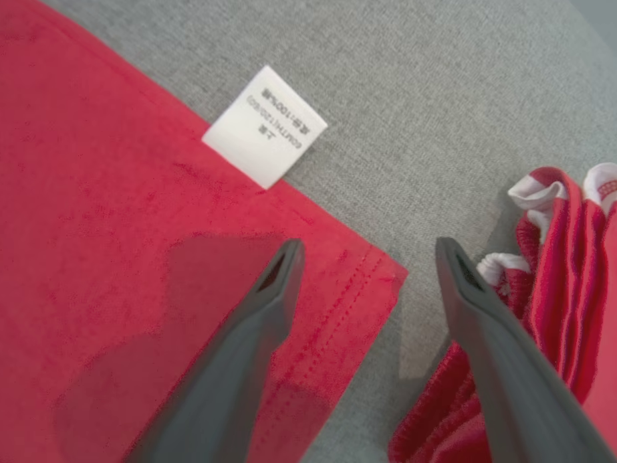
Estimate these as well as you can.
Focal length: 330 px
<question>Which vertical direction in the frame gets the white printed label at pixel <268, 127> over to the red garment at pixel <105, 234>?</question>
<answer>down</answer>
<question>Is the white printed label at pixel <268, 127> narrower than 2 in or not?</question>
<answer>Yes.</answer>
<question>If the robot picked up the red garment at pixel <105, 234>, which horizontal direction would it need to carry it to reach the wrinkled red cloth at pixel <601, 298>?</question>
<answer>right</answer>
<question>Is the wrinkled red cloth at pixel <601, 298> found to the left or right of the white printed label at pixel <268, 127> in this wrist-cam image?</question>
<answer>right</answer>
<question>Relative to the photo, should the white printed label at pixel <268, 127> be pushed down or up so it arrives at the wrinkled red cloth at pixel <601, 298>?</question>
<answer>down</answer>
